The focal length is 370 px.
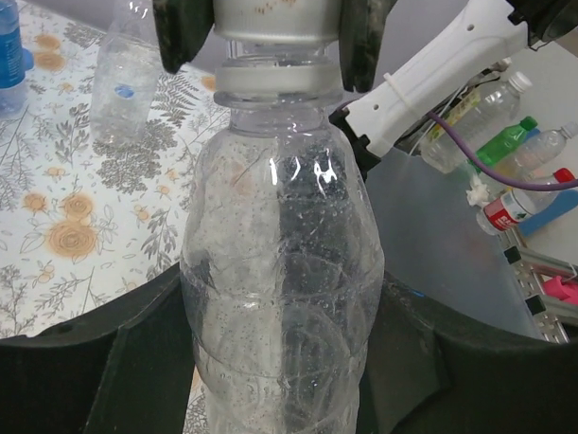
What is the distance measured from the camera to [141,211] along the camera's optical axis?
0.424m

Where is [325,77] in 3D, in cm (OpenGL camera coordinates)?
(0.8, 3.1, -8.3)

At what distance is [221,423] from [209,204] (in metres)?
0.072

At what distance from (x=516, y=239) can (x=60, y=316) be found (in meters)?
0.802

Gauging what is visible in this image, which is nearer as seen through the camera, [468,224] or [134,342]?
[134,342]

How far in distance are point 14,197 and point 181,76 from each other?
0.326 m

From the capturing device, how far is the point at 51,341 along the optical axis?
61 millimetres

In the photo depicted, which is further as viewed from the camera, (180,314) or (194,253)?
(180,314)

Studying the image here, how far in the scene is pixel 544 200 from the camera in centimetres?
70.7

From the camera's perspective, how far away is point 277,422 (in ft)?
0.325

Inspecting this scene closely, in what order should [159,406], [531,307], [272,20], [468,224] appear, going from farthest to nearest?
[468,224] > [531,307] > [159,406] > [272,20]

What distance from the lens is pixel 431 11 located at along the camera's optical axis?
24.75 inches

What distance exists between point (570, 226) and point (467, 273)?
34.52 inches

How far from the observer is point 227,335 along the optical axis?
0.296 feet

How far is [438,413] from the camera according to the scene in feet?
0.228

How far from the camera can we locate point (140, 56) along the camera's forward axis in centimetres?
37.3

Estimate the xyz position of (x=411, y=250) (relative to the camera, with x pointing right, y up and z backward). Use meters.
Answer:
(0.200, -0.055, -0.611)

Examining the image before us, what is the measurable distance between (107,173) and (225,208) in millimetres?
402

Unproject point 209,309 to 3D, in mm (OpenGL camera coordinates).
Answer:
(-19, -23, -90)

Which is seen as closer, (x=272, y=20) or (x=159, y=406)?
(x=272, y=20)

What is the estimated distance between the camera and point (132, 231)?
0.405 metres

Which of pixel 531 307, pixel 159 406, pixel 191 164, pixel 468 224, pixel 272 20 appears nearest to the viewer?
pixel 272 20

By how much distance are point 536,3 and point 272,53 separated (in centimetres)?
38.9
